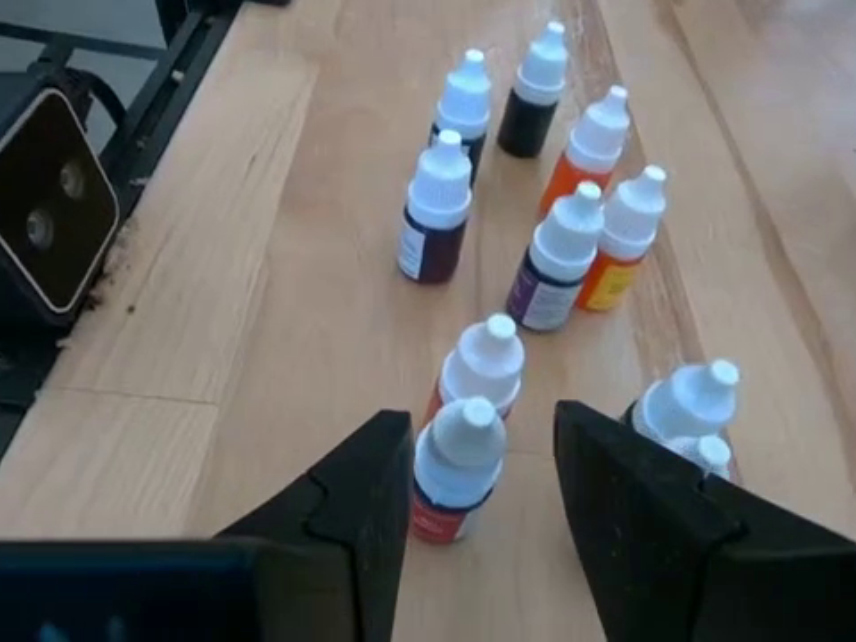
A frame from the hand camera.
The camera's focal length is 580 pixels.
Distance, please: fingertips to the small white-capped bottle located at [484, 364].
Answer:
Close to 1.3 centimeters.
